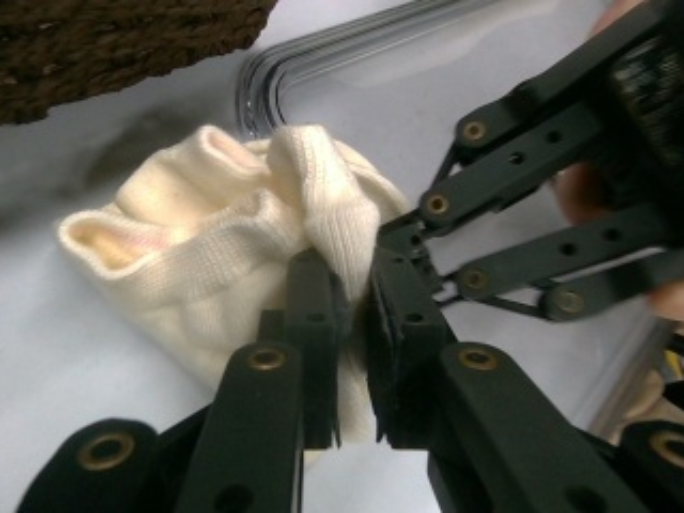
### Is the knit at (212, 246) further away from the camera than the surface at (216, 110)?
Nope.

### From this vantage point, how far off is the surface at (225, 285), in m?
0.091

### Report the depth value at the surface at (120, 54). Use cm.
12.0

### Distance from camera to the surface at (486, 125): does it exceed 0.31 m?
Nope.

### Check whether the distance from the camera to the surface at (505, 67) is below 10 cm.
Nope.

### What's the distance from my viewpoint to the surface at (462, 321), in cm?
18.3

